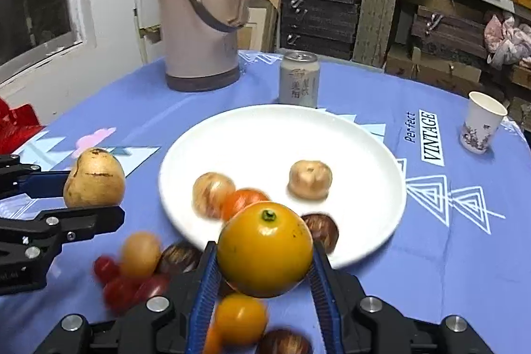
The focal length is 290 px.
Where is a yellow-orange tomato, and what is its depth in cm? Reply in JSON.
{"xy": [266, 243], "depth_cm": 9.6}
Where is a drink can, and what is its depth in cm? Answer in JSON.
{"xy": [300, 66], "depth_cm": 40.9}
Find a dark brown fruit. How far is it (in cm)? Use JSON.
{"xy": [284, 351], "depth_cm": 16.8}
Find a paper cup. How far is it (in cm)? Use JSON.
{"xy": [486, 113], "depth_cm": 33.1}
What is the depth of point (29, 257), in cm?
8.8
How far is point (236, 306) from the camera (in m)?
0.184
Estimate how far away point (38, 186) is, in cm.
15.1
